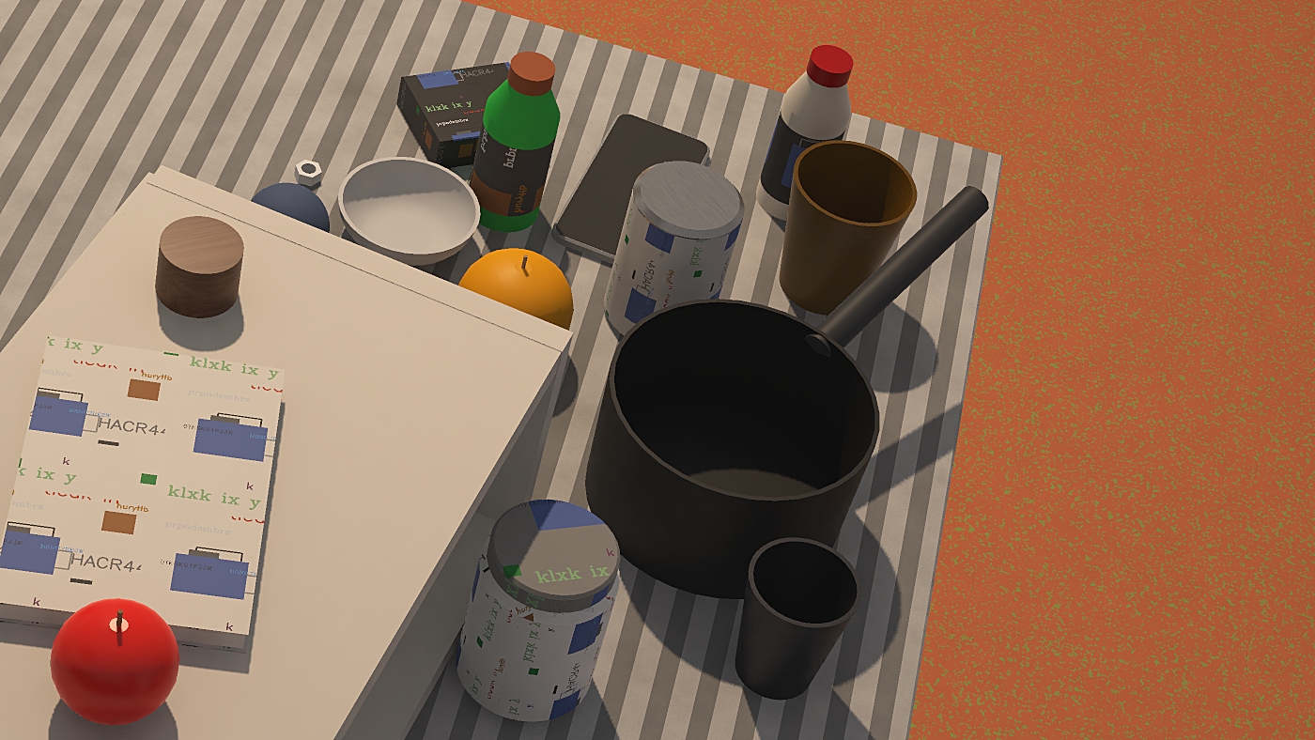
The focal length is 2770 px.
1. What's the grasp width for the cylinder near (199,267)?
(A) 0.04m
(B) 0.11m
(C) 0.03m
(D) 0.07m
A
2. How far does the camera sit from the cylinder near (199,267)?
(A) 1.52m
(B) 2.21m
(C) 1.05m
A
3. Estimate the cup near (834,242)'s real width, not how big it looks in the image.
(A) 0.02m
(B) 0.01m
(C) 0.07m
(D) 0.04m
C
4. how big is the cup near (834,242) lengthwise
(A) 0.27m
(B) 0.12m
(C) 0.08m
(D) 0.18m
B
